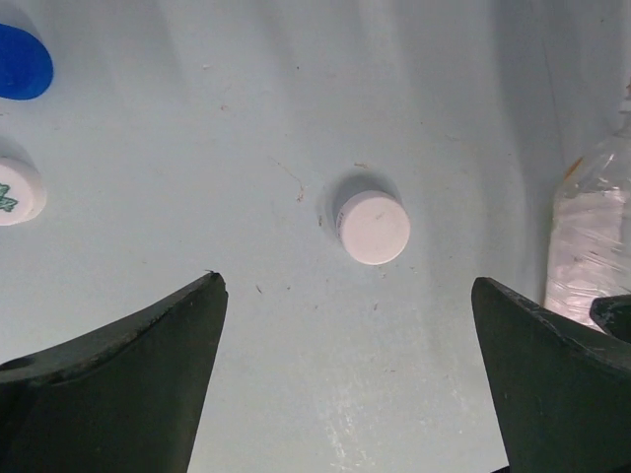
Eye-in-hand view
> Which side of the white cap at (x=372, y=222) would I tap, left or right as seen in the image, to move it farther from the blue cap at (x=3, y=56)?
Left
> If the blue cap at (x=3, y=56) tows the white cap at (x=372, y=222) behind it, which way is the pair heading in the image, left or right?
Left
